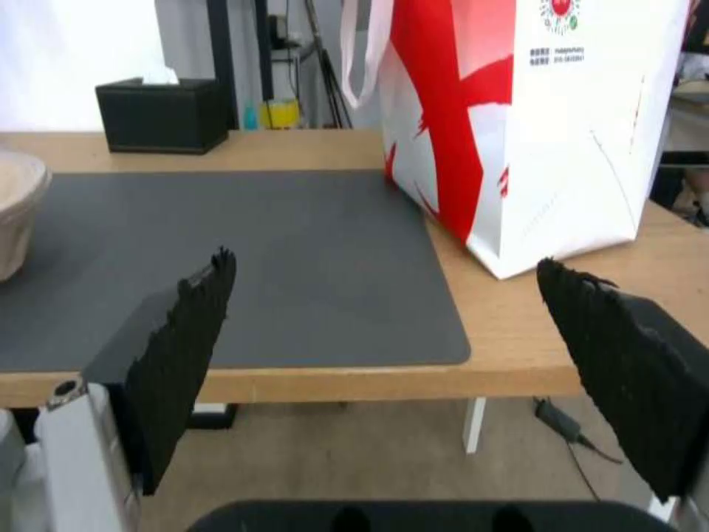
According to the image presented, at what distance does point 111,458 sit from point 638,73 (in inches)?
18.19

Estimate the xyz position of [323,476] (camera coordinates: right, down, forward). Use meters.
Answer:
(-0.115, 0.515, 1.179)

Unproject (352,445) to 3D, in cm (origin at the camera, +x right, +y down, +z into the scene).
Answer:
(-1.9, 47.0, 126.6)

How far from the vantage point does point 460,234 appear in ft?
1.319

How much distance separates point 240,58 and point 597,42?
1.013 metres

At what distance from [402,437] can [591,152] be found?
3.530 feet

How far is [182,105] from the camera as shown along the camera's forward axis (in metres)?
0.678

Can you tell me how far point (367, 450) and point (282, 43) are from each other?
5.823 ft

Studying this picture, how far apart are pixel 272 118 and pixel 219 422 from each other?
83.2cm

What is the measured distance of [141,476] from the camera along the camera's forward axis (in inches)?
3.08

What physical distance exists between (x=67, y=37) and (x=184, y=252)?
66.2cm

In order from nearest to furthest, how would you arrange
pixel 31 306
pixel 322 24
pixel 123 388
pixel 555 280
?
1. pixel 123 388
2. pixel 555 280
3. pixel 31 306
4. pixel 322 24

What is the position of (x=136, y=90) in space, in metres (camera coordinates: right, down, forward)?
(-0.426, -0.255, 0.681)

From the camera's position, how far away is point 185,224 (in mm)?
489

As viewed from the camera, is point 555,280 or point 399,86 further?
point 399,86

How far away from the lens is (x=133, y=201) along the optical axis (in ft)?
1.795

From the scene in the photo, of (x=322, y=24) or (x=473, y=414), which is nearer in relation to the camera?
(x=473, y=414)

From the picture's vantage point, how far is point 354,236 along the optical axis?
46.3 centimetres

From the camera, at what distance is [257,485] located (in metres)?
1.156

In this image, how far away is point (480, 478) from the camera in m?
1.181

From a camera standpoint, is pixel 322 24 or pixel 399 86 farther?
pixel 322 24

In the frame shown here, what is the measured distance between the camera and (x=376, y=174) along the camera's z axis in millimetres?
625

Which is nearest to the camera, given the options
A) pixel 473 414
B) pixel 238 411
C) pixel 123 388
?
pixel 123 388
